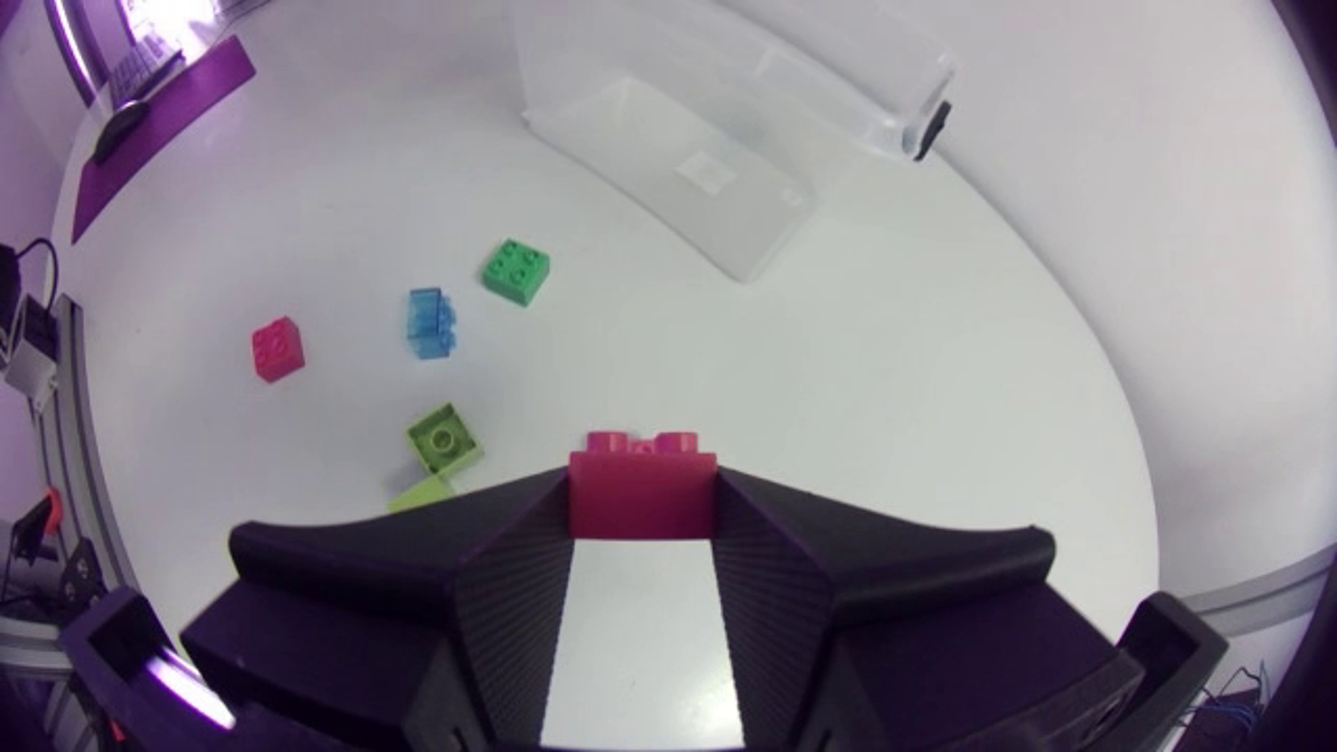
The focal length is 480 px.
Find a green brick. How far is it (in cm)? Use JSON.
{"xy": [517, 264], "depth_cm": 28.4}
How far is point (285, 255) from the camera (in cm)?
27.8
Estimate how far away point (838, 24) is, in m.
0.267
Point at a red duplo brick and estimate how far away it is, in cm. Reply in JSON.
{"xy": [276, 341], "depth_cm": 23.1}
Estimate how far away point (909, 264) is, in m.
0.371
